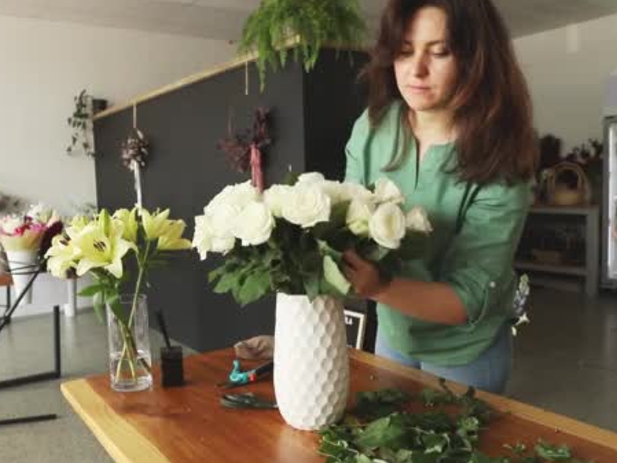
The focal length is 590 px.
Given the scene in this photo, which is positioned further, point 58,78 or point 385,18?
point 58,78

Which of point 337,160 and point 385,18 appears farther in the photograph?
point 337,160

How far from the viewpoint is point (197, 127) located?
146 inches

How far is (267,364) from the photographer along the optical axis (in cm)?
123

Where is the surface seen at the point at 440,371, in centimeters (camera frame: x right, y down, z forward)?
(29, 30, 131)

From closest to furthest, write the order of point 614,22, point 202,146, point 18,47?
point 202,146 → point 18,47 → point 614,22

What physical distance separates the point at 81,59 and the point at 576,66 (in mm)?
5293

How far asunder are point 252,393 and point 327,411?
0.70 ft

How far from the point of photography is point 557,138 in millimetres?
6965

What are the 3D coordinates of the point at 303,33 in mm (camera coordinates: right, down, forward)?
(-24, -808, 2417)

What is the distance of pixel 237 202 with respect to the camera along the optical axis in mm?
904

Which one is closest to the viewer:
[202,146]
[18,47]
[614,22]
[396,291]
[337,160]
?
[396,291]

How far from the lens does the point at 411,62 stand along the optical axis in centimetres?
116

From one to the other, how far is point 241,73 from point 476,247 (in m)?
2.34

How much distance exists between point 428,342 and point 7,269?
86.2 inches

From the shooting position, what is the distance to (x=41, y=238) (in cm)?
273

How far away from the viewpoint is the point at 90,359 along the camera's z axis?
4.03 meters

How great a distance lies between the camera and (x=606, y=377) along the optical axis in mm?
3631

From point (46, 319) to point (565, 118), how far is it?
19.4 ft

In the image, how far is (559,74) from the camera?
6942 mm

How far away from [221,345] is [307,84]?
1.79 metres

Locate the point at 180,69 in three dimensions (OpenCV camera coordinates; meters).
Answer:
(-1.34, -1.70, 6.11)

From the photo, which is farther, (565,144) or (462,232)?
(565,144)
